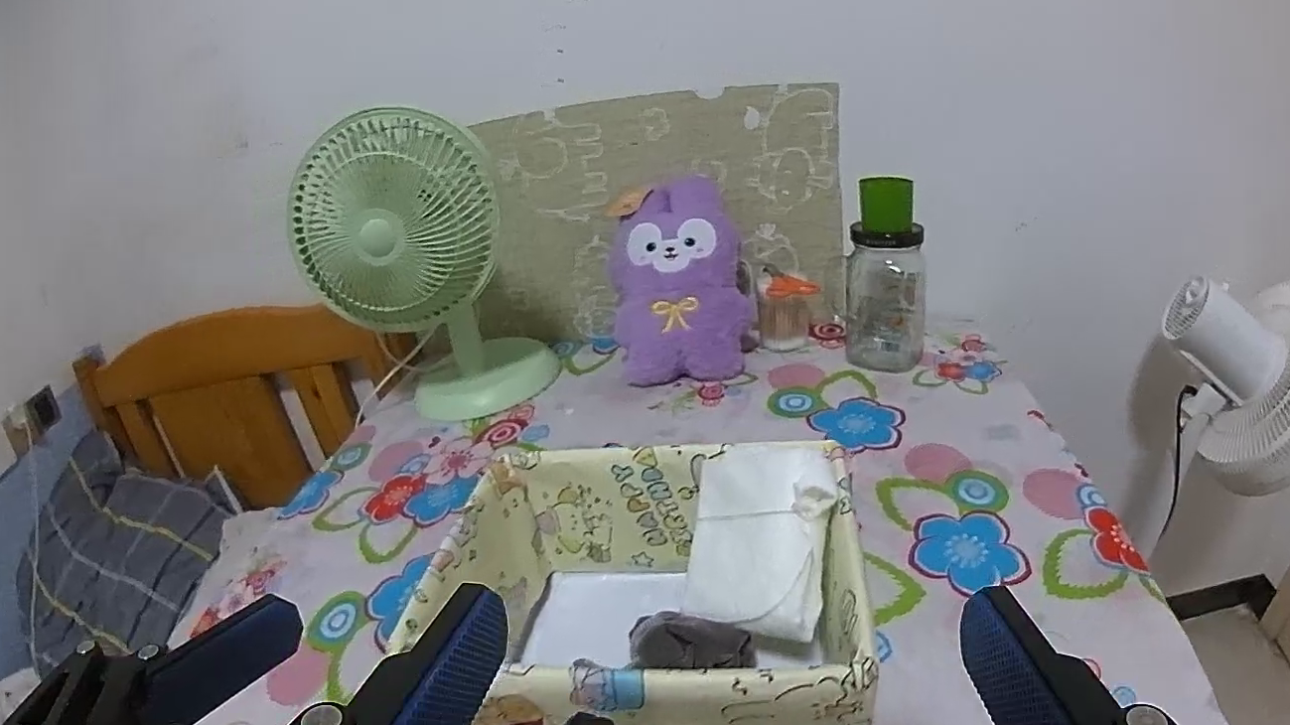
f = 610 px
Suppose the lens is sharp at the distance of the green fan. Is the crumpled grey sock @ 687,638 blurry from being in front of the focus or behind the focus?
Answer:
In front of the focus.
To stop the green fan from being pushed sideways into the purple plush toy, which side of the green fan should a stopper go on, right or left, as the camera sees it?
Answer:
Right.
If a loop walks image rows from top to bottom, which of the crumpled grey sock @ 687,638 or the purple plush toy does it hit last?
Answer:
The crumpled grey sock.
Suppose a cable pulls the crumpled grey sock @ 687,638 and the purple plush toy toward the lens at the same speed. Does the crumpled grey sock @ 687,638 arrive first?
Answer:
Yes.
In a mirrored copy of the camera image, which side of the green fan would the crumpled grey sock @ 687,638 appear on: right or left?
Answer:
Left.
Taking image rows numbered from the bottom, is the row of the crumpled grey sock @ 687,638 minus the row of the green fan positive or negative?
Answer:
Negative.
